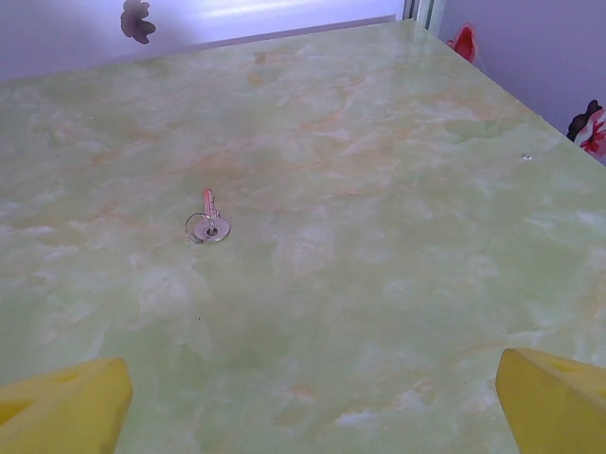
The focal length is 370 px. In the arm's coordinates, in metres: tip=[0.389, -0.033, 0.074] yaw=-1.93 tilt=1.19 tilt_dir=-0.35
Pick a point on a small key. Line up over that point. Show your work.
Small key: pixel (208, 219)
Going straight down, the gripper lands at: (317, 438)
Gap right in the image ≈ -0.060 m
Gap up in the image ≈ 0.115 m
Image right, in the arm's axes = (cos(yaw), sin(yaw)) = (cos(-1.93), sin(-1.93)) = (-0.352, -0.936)
Image up, in the arm's axes = (-sin(yaw), cos(yaw)) = (0.936, -0.352)
Move = gap right × image right + gap up × image up = -0.060 × (-0.352, -0.936) + 0.115 × (0.936, -0.352) = (0.129, 0.016) m
New position = tip + move = (0.389, -0.033) + (0.129, 0.016) = (0.518, -0.017) m
Distance to move = √(0.129² + 0.016²) = 0.130 m
Lined up already (within 0.02 m)? 0.130 ≥ 0.02, so no
